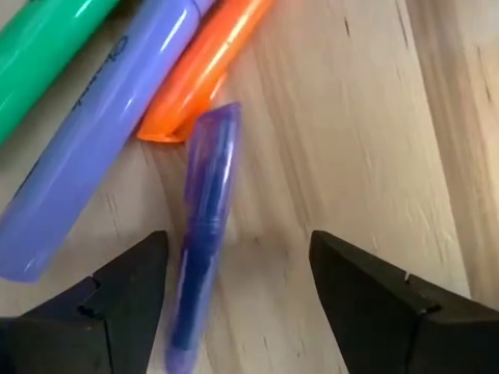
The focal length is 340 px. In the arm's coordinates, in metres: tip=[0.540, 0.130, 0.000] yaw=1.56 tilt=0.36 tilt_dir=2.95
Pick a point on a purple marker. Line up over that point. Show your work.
Purple marker: at (203, 222)
Where the gripper would land: (238, 245)
Error right in the image ≈ -0.012 m
Error up in the image ≈ 0.008 m
Image right, in the arm's axes = (cos(yaw), sin(yaw)) = (cos(1.56), sin(1.56)) = (0.011, 1.000)
Image up, in the arm's axes = (-sin(yaw), cos(yaw)) = (-1.000, 0.011)
Move = error right · image right + error up · image up = -0.012 · (0.011, 1.000) + 0.008 · (-1.000, 0.011) = (-0.008, -0.012) m
Goal = tip + move = (0.540, 0.130) + (-0.008, -0.012) = (0.532, 0.118) m
Length of the move = √((-0.008)² + (-0.012)²) = 0.014 m
Lined up before moving (within 0.02 m)? 0.014 < 0.02, so yes
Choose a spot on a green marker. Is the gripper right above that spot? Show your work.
Green marker: at (8, 77)
Where the gripper would land: (238, 245)
Error right in the image ≈ -0.061 m
Error up in the image ≈ 0.045 m
Image right, in the arm's axes = (cos(yaw), sin(yaw)) = (cos(1.56), sin(1.56)) = (0.011, 1.000)
Image up, in the arm's axes = (-sin(yaw), cos(yaw)) = (-1.000, 0.011)
Move = error right · image right + error up · image up = -0.061 · (0.011, 1.000) + 0.045 · (-1.000, 0.011) = (-0.046, -0.061) m
Goal = tip + move = (0.540, 0.130) + (-0.046, -0.061) = (0.494, 0.069) m
Length of the move = √((-0.046)² + (-0.061)²) = 0.076 m
Lined up (within 0.02 m)? 0.076 ≥ 0.02, so no
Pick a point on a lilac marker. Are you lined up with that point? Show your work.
Lilac marker: at (96, 136)
Where the gripper would land: (238, 245)
Error right in the image ≈ -0.039 m
Error up in the image ≈ 0.032 m
Image right, in the arm's axes = (cos(yaw), sin(yaw)) = (cos(1.56), sin(1.56)) = (0.011, 1.000)
Image up, in the arm's axes = (-sin(yaw), cos(yaw)) = (-1.000, 0.011)
Move = error right · image right + error up · image up = -0.039 · (0.011, 1.000) + 0.032 · (-1.000, 0.011) = (-0.032, -0.039) m
Goal = tip + move = (0.540, 0.130) + (-0.032, -0.039) = (0.508, 0.091) m
Length of the move = √((-0.032)² + (-0.039)²) = 0.050 m
Lined up (within 0.02 m)? 0.050 ≥ 0.02, so no
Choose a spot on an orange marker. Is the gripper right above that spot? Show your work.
Orange marker: at (205, 67)
Where the gripper would land: (238, 245)
Error right in the image ≈ -0.012 m
Error up in the image ≈ 0.053 m
Image right, in the arm's axes = (cos(yaw), sin(yaw)) = (cos(1.56), sin(1.56)) = (0.011, 1.000)
Image up, in the arm's axes = (-sin(yaw), cos(yaw)) = (-1.000, 0.011)
Move = error right · image right + error up · image up = -0.012 · (0.011, 1.000) + 0.053 · (-1.000, 0.011) = (-0.053, -0.011) m
Goal = tip + move = (0.540, 0.130) + (-0.053, -0.011) = (0.487, 0.119) m
Length of the move = √((-0.053)² + (-0.011)²) = 0.054 m
Lined up (within 0.02 m)? 0.054 ≥ 0.02, so no
